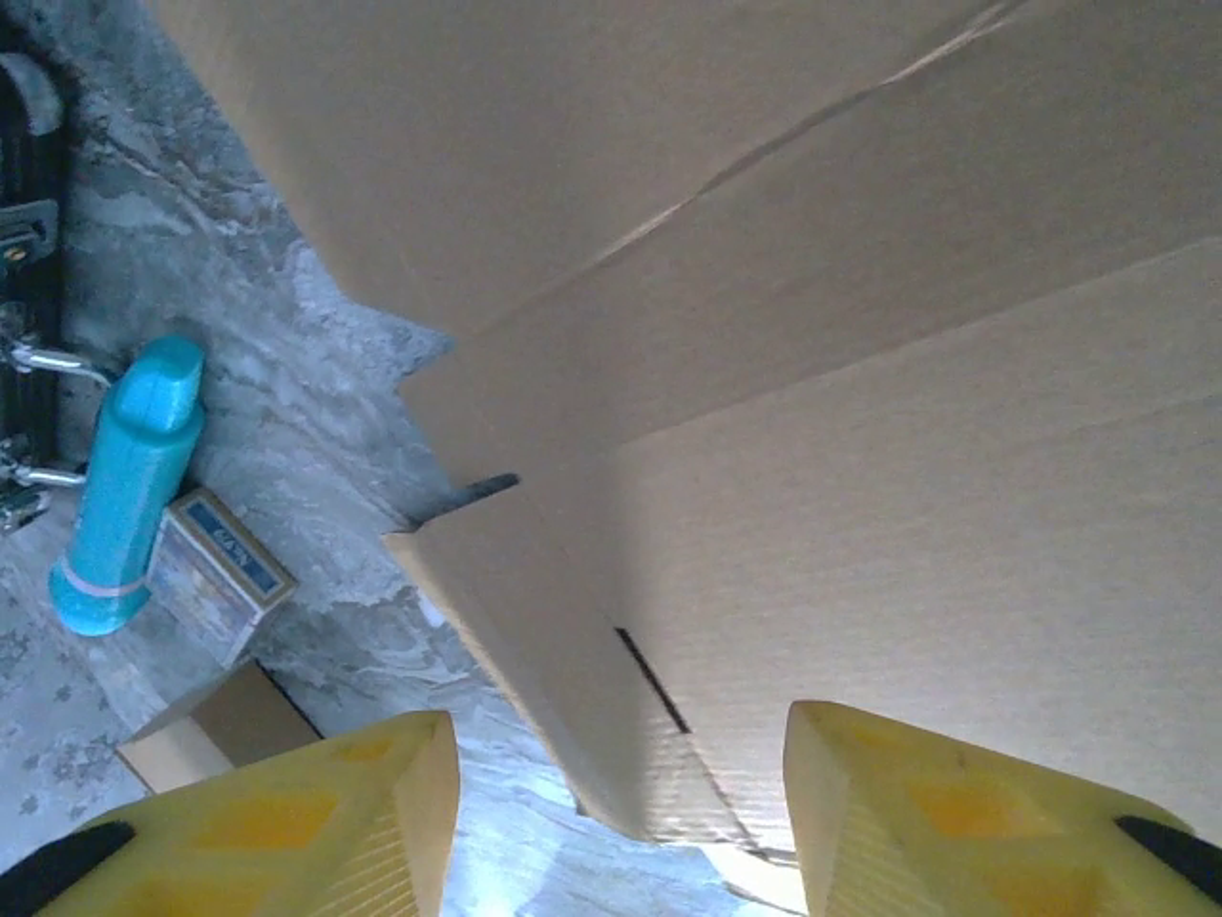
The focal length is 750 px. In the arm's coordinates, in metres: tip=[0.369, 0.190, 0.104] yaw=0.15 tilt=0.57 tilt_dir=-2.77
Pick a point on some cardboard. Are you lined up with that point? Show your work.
Cardboard: at (825, 297)
Spot straight below the gripper: (835, 438)
Offset right in the image ≈ -0.006 m
Offset up in the image ≈ 0.030 m
Image right, in the arm's axes = (cos(yaw), sin(yaw)) = (cos(0.15), sin(0.15)) = (0.989, 0.149)
Image up, in the arm's axes = (-sin(yaw), cos(yaw)) = (-0.149, 0.989)
Move = offset right * image right + offset up * image up = -0.006 * (0.989, 0.149) + 0.030 * (-0.149, 0.989) = (-0.010, 0.029) m
Goal = tip + move = (0.369, 0.190) + (-0.010, 0.029) = (0.359, 0.219) m
Distance to move = sqrt((-0.010)^2 + 0.029^2) = 0.031 m
Lined up (within 0.02 m)? 0.031 >= 0.02, so no
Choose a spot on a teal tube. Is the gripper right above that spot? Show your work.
Teal tube: at (149, 425)
Spot straight below the gripper: (835, 438)
Offset right in the image ≈ -0.227 m
Offset up in the image ≈ -0.045 m
Image right, in the arm's axes = (cos(yaw), sin(yaw)) = (cos(0.15), sin(0.15)) = (0.989, 0.149)
Image up, in the arm's axes = (-sin(yaw), cos(yaw)) = (-0.149, 0.989)
Move = offset right * image right + offset up * image up = -0.227 * (0.989, 0.149) + (-0.045) * (-0.149, 0.989) = (-0.218, -0.078) m
Goal = tip + move = (0.369, 0.190) + (-0.218, -0.078) = (0.151, 0.112) m
Distance to move = sqrt((-0.218)^2 + (-0.078)^2) = 0.232 m
Lined up (within 0.02 m)? 0.232 >= 0.02, so no
